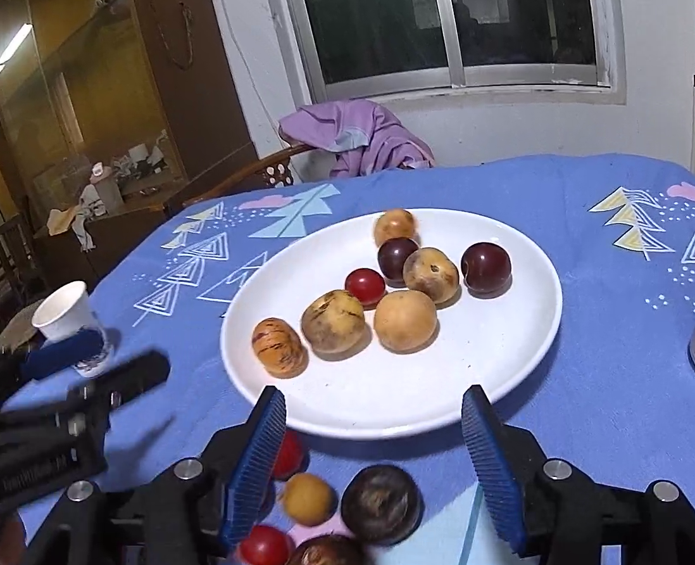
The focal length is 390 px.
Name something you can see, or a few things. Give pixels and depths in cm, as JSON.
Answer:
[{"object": "round tan fruit", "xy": [405, 320], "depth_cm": 25.8}]

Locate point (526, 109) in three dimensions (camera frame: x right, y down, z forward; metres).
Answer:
(0.581, -0.579, 1.105)

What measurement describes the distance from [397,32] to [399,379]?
1368 mm

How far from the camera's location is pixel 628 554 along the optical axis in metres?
0.051

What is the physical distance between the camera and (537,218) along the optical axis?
14.80 inches

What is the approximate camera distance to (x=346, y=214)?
18.73 inches

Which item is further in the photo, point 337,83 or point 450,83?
point 337,83

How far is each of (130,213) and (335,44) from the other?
963 millimetres

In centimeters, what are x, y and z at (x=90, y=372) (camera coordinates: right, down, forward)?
(-27.7, 9.2, 34.4)

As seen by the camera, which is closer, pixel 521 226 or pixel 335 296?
pixel 335 296

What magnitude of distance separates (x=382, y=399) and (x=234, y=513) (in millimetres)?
179

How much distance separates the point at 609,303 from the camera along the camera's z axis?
0.259 m

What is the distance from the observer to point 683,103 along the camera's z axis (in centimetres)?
83.8

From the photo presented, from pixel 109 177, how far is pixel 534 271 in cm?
137.0

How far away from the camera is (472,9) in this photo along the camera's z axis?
1.047 m

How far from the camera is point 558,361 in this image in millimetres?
233

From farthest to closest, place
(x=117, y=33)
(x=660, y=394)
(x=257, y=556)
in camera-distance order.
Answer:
(x=117, y=33), (x=660, y=394), (x=257, y=556)

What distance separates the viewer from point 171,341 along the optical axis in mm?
363
